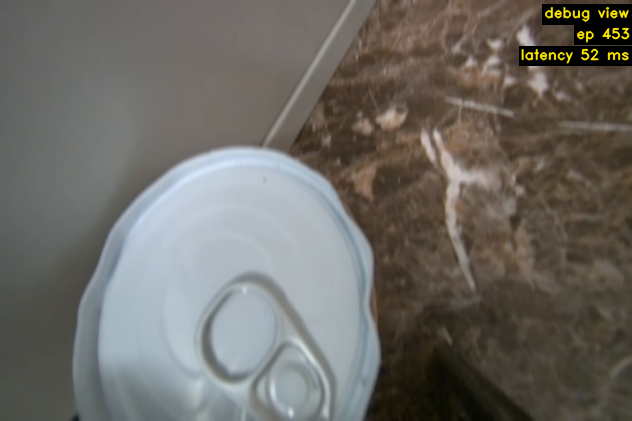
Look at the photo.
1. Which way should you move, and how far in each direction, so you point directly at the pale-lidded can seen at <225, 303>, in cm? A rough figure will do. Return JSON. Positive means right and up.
{"right_cm": -2, "up_cm": 4}
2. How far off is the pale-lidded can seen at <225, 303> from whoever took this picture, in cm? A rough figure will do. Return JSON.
{"result_cm": 6}
